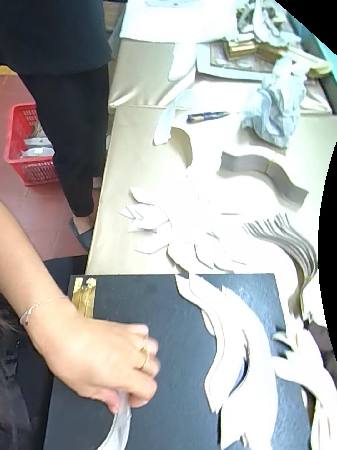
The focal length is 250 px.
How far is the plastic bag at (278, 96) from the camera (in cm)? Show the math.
Edges: (298, 62), (263, 140)
Actual span parallel to the image plane ~ 18.4 cm
Apparent span = sqrt((298 - 263)**2 + (140 - 62)**2) = 85 px
Depth = focal length * actual span / apparent span = 250 * 18.4 / 85 = 54.1 cm
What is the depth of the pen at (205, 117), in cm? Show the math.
Edges: (186, 119), (229, 114)
Actual span parallel to the image plane ~ 10.0 cm
Apparent span = sqrt((229 - 186)**2 + (119 - 114)**2) = 43 px
Depth = focal length * actual span / apparent span = 250 * 10.0 / 43 = 58.1 cm
